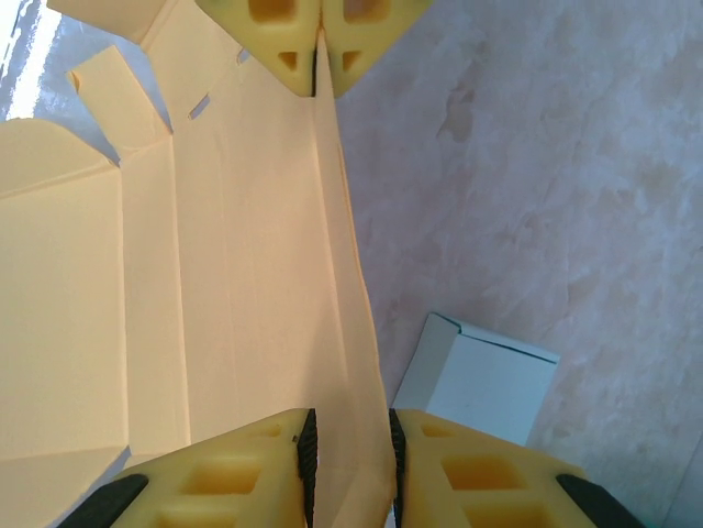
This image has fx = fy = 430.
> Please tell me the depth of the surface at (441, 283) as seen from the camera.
Estimated at 34.9 cm.
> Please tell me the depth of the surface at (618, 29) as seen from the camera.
Estimated at 35.5 cm.
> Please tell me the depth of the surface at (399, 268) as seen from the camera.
Estimated at 33.6 cm.
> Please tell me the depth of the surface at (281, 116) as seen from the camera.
Estimated at 14.4 cm.
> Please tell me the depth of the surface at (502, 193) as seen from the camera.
Estimated at 35.1 cm.
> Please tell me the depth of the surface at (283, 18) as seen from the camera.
Estimated at 9.3 cm.
